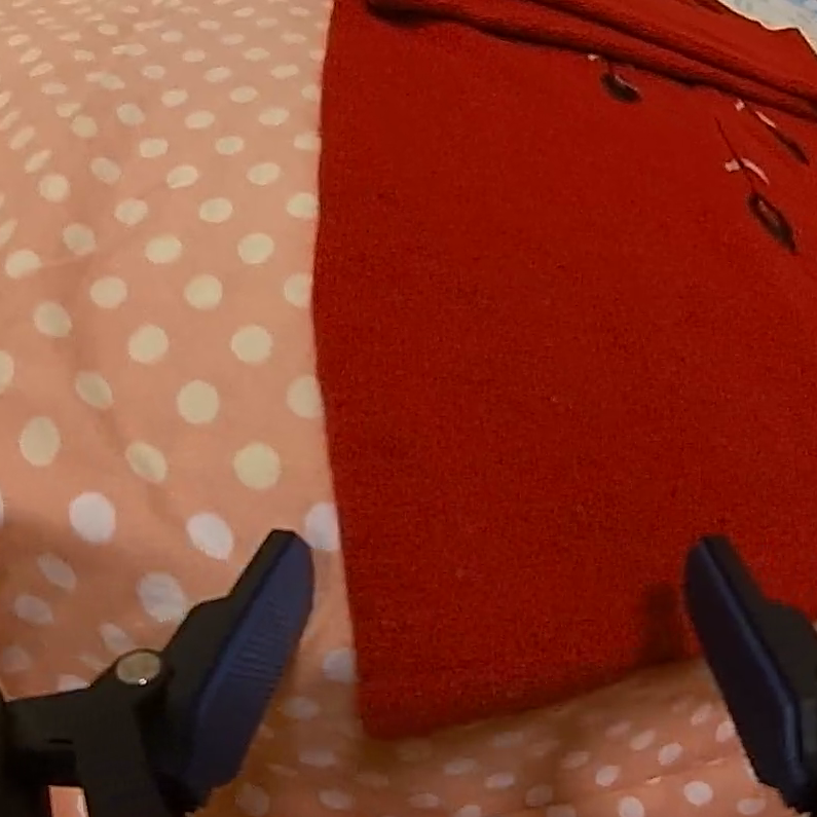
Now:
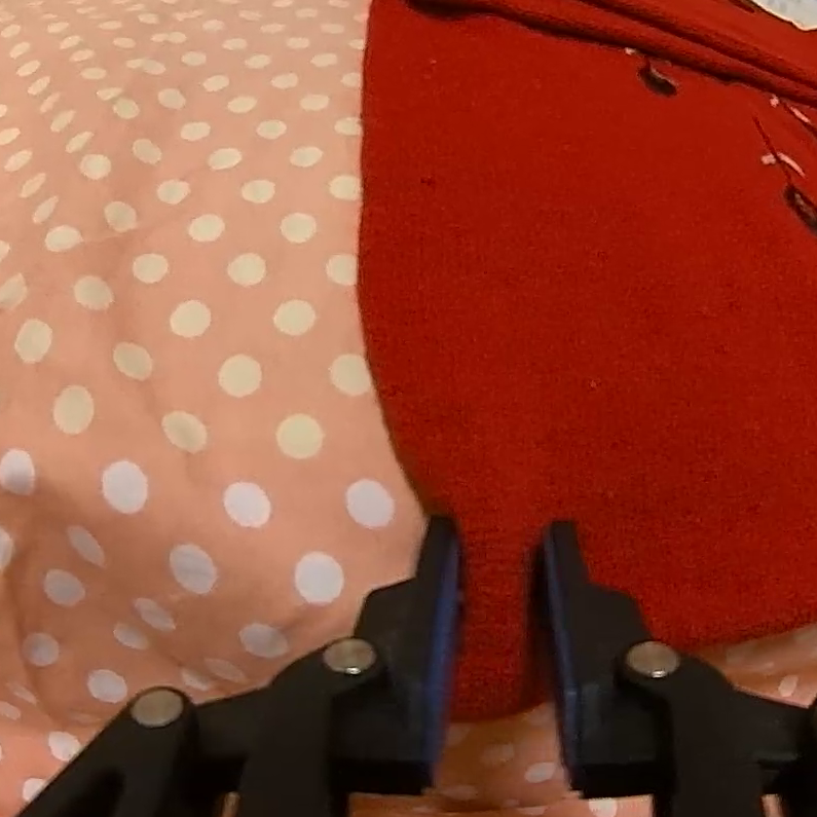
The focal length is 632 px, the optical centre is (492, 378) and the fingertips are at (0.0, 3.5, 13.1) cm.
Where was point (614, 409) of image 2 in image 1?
[575, 425]
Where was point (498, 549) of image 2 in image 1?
[455, 569]
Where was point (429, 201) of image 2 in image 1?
[386, 218]
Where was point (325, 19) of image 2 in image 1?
[285, 28]
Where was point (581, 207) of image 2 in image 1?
[539, 219]
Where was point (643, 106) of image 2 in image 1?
[605, 114]
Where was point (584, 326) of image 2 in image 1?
[543, 342]
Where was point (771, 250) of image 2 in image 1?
[733, 258]
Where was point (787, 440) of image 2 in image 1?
[753, 452]
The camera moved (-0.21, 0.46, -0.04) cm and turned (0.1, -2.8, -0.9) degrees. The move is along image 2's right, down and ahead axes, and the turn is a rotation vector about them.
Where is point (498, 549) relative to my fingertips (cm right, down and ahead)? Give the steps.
In image 1: (455, 569)
Lens distortion: too large to triangulate
Depth by eye ≈ 11.4 cm
Right of the camera = (x - centre x) · depth / focal length = (498 - 492) · 11.4 / 632 = 0.1 cm
Down from the camera = (y - centre y) · depth / focal length = (549 - 378) · 11.4 / 632 = 3.1 cm
Offset = (right, down, depth) - fingertips = (0.1, 3.1, 11.4) - (0.0, 3.5, 13.1) = (0.1, -0.4, -1.7) cm
Is that point where the fingertips would close? yes
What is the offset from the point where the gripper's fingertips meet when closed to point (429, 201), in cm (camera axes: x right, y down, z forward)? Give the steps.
In image 1: (386, 218)
Lens distortion: small
With the camera's turn undone = (386, 218) rotated by (-0.1, 2.8, 0.9) degrees = (420, 219)
Disparity in y = 219 - 201 = 18 px
Pixels from centre = 219 - 378 = -159 px
Depth = (focal length · move down - pixels from centre · move ahead) / disparity = (632 · 0.46 - (-159) · (-0.04)) / 18 = (290.72 - 6.36) / 18 = 284.36 / 18 = 15.8 cm
Right of the camera ≈ -1.6 cm
Down from the camera ≈ -4.6 cm
Offset = (right, down, depth) - fingertips = (-1.6, -4.6, 15.8) - (0.0, 3.5, 13.1) = (-1.6, -8.1, 2.7) cm
Is that point where the fingertips would close? no
